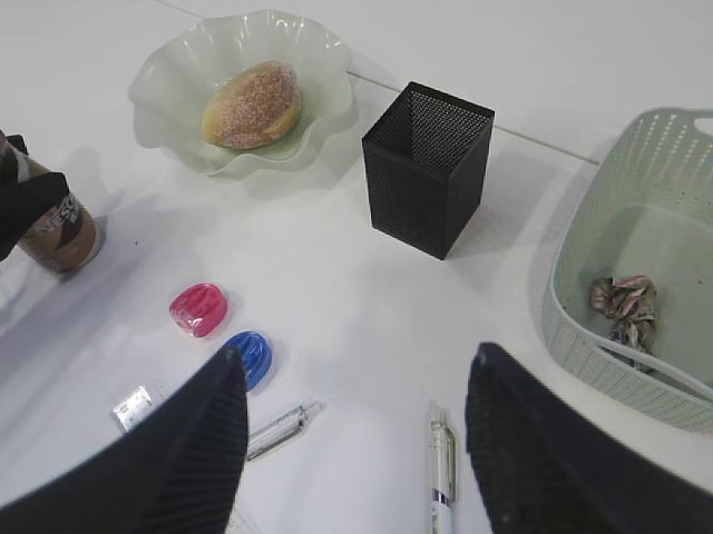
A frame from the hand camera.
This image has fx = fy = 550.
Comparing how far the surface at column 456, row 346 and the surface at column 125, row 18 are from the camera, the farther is the surface at column 125, row 18.
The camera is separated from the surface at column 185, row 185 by 532 mm.
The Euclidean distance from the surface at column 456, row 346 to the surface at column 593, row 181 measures 153 mm.
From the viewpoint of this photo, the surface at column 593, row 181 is 375 mm away.
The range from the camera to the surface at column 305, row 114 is 566 mm.
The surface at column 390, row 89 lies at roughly 581 mm from the camera.
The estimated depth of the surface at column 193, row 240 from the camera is 493 mm.
